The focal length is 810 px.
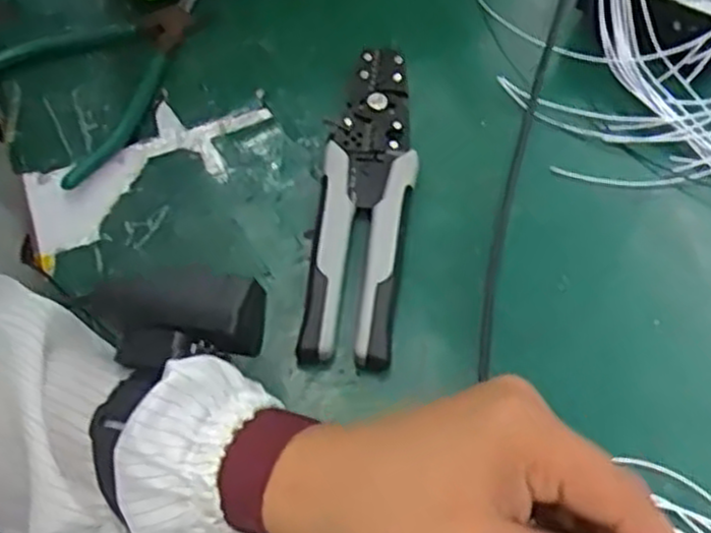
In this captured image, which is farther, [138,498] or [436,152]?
[436,152]

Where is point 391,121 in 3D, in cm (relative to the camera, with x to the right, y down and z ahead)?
(2.0, -8.2, 45.8)

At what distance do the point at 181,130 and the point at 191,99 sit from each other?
0.023 metres

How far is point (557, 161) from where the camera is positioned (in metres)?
0.454

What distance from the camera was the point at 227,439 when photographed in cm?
30.1

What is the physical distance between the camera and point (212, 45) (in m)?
0.491

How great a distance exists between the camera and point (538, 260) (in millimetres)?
420

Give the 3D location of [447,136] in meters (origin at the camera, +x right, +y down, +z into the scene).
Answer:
(0.052, -0.073, 0.457)

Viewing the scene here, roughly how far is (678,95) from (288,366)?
272 mm

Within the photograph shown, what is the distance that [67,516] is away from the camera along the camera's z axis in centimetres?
31.4

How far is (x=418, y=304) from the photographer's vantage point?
0.413 metres

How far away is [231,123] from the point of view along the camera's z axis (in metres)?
0.471

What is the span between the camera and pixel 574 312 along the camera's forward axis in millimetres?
409

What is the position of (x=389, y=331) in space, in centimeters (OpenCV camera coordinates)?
(1.7, 3.2, 40.6)

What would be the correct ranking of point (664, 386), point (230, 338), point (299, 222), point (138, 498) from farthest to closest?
point (299, 222) > point (664, 386) > point (230, 338) > point (138, 498)

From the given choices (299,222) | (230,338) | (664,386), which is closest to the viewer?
(230,338)

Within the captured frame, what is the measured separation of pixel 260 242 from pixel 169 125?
0.091 m

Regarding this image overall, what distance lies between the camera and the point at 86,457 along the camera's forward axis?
1.049ft

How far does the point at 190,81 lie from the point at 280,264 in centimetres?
13.4

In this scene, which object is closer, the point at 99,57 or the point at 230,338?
the point at 230,338

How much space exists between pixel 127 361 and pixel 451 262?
175mm

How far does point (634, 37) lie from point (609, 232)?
11.9cm

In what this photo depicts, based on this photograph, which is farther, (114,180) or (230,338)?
(114,180)
